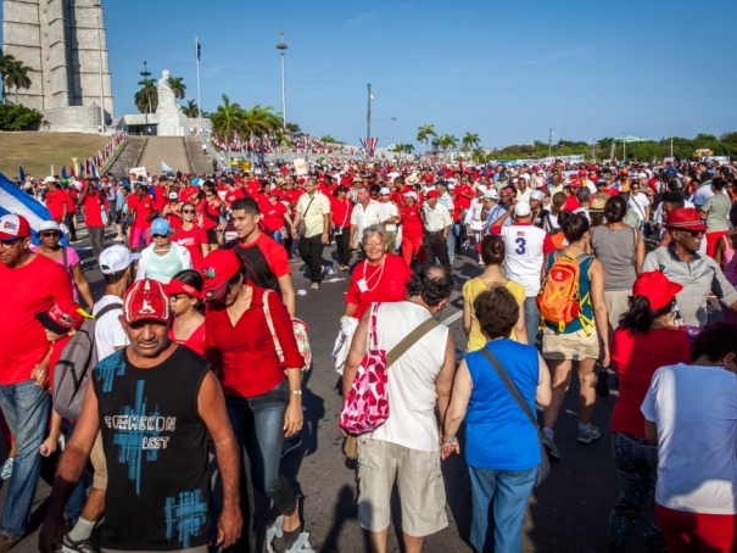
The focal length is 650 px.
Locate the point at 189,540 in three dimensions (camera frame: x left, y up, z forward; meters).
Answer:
(0.76, -1.11, 2.76)

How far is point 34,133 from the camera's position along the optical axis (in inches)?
2902

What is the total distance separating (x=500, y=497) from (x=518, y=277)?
3.45 meters

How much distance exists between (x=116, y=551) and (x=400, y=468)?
143 centimetres

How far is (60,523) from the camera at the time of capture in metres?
2.71

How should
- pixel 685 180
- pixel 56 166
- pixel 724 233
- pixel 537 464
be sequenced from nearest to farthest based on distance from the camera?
1. pixel 537 464
2. pixel 724 233
3. pixel 685 180
4. pixel 56 166

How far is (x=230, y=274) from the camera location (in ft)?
12.1

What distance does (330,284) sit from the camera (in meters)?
12.5

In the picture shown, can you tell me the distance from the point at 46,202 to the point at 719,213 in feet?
53.0

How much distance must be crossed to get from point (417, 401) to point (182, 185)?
18.4 metres

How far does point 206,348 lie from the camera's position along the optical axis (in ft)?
12.7

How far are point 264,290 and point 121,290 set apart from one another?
112 cm

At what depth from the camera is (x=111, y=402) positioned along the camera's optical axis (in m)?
2.70

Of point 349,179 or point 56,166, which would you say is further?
point 56,166

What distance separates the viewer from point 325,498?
4.60 metres

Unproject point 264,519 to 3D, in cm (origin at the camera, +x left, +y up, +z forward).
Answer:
(70, -165, 442)

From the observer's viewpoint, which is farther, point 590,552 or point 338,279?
point 338,279

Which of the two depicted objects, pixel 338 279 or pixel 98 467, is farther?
pixel 338 279

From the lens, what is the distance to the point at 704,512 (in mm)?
2794

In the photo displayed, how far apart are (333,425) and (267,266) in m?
1.57

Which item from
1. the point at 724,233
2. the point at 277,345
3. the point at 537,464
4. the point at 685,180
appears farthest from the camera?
the point at 685,180

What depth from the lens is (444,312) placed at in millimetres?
9838

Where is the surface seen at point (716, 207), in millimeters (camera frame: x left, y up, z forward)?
(-4972, 982, 9161)
